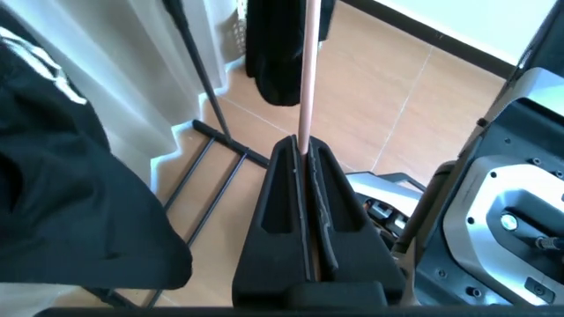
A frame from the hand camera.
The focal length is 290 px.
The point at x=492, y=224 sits 305 mm from the camera.
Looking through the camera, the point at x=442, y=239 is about 310 mm away.
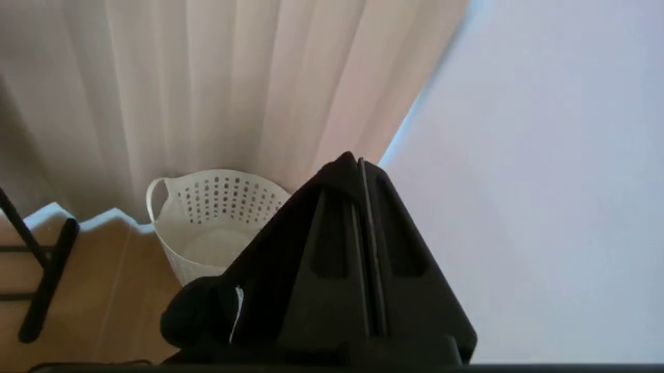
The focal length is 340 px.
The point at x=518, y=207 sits 579 mm from the camera.
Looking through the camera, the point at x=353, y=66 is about 836 mm away.
